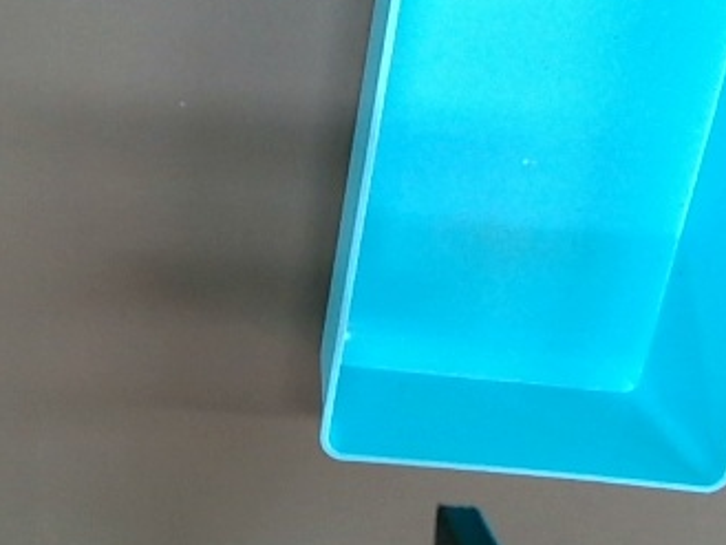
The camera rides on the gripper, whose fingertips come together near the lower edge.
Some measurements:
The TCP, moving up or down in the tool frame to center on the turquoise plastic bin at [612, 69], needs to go 0.108m up.
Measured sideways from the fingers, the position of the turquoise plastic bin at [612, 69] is 0.236m to the right.
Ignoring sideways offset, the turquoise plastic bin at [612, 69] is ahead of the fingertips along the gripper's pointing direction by 0.366m.
